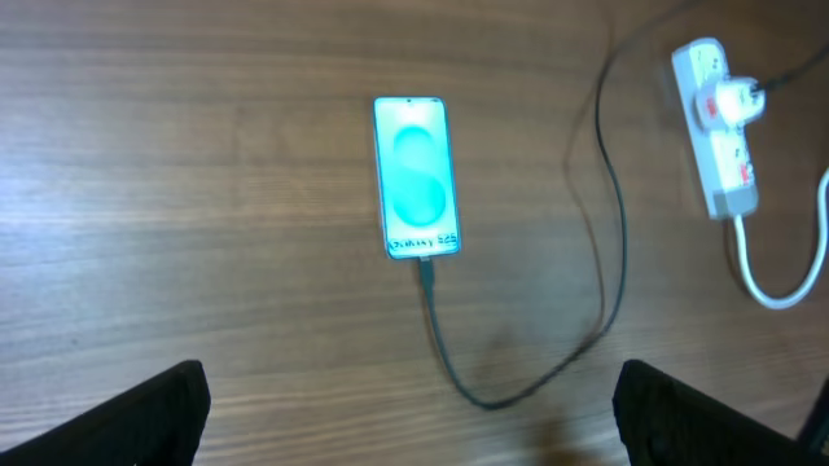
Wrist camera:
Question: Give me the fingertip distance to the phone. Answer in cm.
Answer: 30.1 cm.

